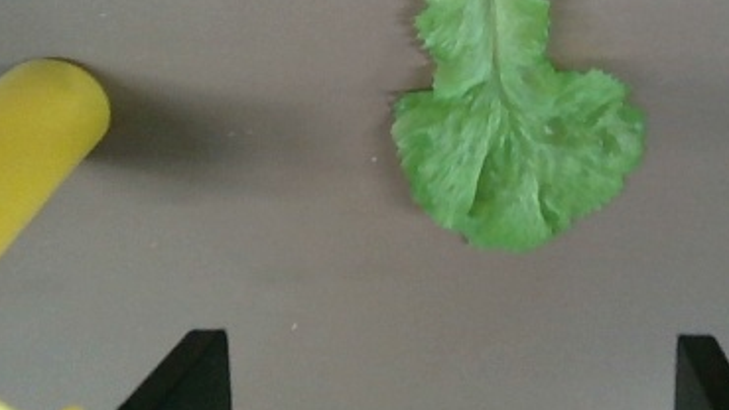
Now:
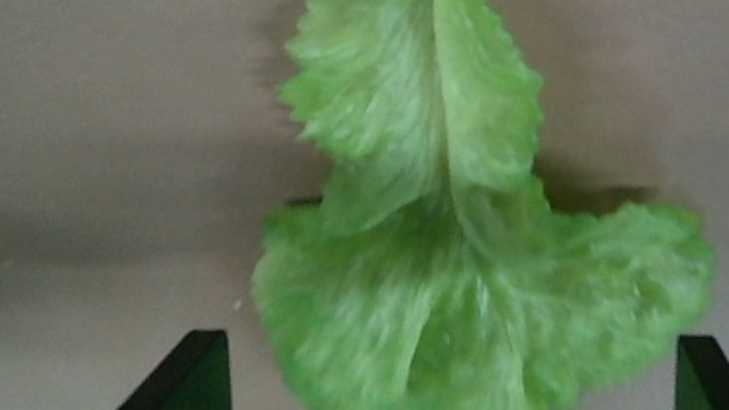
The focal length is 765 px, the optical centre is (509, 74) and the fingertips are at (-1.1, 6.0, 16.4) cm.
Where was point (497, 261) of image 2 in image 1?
[523, 121]
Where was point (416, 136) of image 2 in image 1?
[481, 47]
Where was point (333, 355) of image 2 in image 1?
[439, 169]
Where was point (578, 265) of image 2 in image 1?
[568, 123]
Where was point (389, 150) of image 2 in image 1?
[467, 54]
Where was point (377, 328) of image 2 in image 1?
[461, 154]
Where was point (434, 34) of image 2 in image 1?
out of view
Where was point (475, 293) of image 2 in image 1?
[511, 144]
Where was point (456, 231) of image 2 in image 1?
[501, 102]
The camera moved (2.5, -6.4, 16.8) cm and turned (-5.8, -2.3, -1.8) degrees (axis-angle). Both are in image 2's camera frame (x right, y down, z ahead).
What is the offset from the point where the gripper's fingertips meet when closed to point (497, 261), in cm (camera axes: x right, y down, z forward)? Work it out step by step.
In image 1: (523, 121)
Lens distortion: small
With the camera's turn undone = (523, 121) rotated by (5.8, 2.3, 1.8) degrees = (553, 44)
Disparity in y = 44 - 261 = -217 px
Pixels from centre = 44 - 74 = -30 px
Depth = (focal length · move down - pixels from centre · move ahead) / disparity = (765 · (-6.4) - (-30) · 16.8) / (-217) = (-4896 - (-504)) / (-217) = -4392 / (-217) = 20.2 cm
Right of the camera = (x - centre x) · depth / focal length = (497 - 509) · 20.2 / 765 = -0.3 cm
Down from the camera = (y - centre y) · depth / focal length = (261 - 74) · 20.2 / 765 = 4.9 cm
From the fingertips = (right, down, depth) - fingertips = (-0.3, 4.9, 20.2) - (-1.1, 6.0, 16.4) = (0.8, -1.1, 3.8) cm
Would closing now pinch that exact spot? no
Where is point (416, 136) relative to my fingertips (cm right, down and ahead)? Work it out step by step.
In image 1: (481, 47)
Lens distortion: small
With the camera's turn undone = (481, 47) rotated by (5.8, 2.3, 1.8) degrees = (514, -31)
Disparity in y = -31 - 136 = -167 px
Pixels from centre = -31 - 74 = -105 px
Depth = (focal length · move down - pixels from centre · move ahead) / disparity = (765 · (-6.4) - (-105) · 16.8) / (-167) = (-4896 - (-1764)) / (-167) = -3132 / (-167) = 18.8 cm
Right of the camera = (x - centre x) · depth / focal length = (416 - 509) · 18.8 / 765 = -2.3 cm
Down from the camera = (y - centre y) · depth / focal length = (136 - 74) · 18.8 / 765 = 1.5 cm
From the fingertips = (right, down, depth) - fingertips = (-2.3, 1.5, 18.8) - (-1.1, 6.0, 16.4) = (-1.2, -4.5, 2.4) cm
Would closing now pinch that exact spot? no
